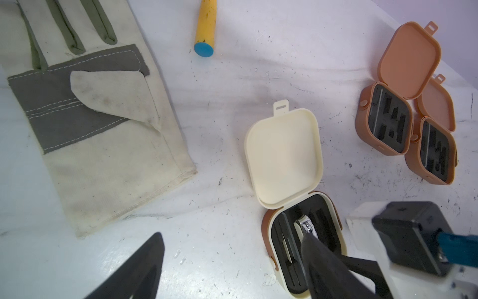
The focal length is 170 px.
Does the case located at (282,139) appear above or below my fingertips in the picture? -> above
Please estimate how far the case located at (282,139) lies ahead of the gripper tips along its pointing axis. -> 13.8 centimetres
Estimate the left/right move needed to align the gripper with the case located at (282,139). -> 6.2 centimetres right
